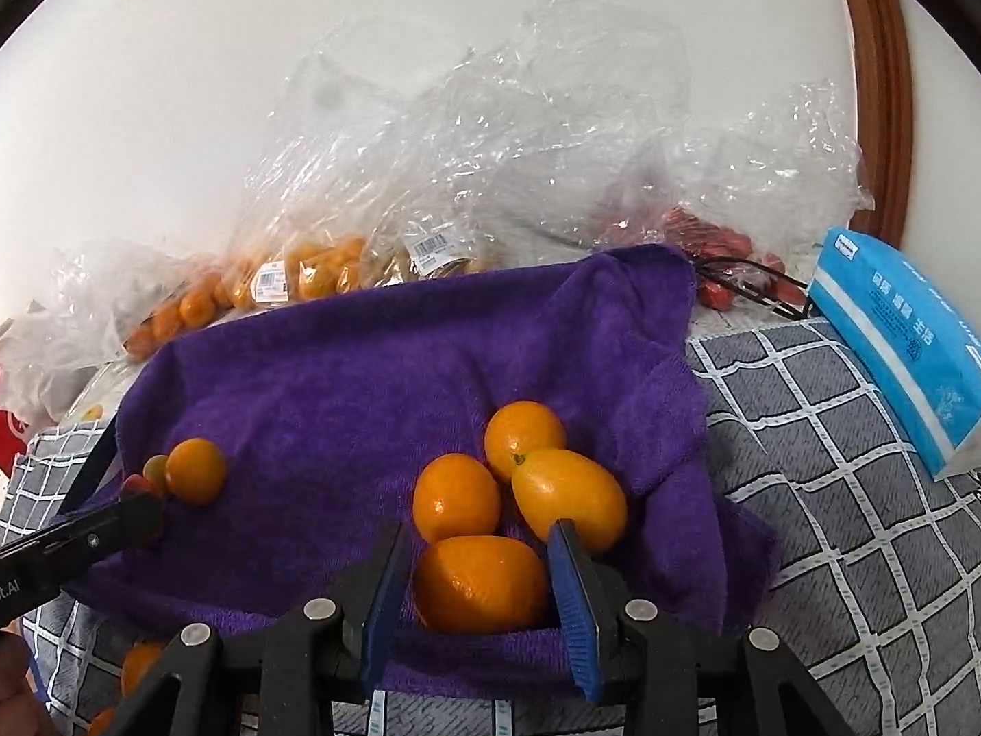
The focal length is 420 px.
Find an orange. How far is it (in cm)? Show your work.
Position in the image: (457, 499)
Edge pixels: (412, 502), (498, 489)
Size in the image = √((498 − 412)² + (502 − 489)²) = 87 px
Actual size ≈ 3.0 cm
Distance = focal length × actual size ÷ size in the image = 420 × 3.0 ÷ 87 = 14.5 cm
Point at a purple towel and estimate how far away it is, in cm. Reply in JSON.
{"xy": [328, 403], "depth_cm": 22.8}
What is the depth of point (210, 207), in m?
0.37
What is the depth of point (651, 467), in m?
0.13
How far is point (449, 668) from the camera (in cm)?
9.7
